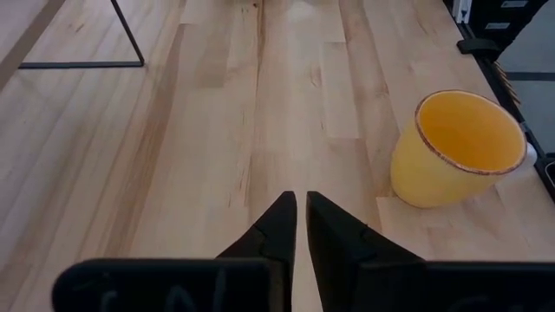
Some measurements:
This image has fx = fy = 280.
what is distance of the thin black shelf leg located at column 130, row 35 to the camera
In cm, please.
approx. 38.6 centimeters

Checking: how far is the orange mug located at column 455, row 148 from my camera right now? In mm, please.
approx. 284 millimeters

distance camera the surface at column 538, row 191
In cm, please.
approx. 31.8 centimeters

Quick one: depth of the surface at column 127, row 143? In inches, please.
approx. 13.6 inches

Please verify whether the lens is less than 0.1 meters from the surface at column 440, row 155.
nope

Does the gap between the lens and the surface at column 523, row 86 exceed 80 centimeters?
yep

